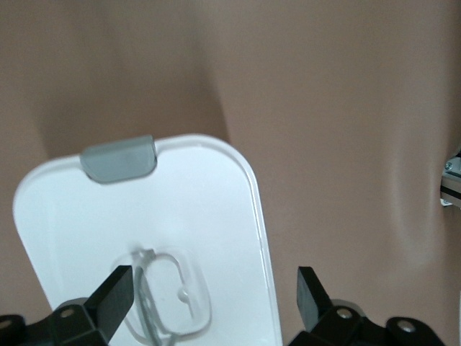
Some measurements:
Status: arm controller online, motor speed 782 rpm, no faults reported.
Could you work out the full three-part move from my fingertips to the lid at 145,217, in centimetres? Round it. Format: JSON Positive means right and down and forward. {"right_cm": -7, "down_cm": -1, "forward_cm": 10}
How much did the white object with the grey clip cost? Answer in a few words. Can't tell from the photo.
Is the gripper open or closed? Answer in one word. Open
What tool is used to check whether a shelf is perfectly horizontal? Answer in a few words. A spirit level
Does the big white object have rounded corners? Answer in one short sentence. Yes, its corners are rounded.
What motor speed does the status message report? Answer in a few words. 782 rpm
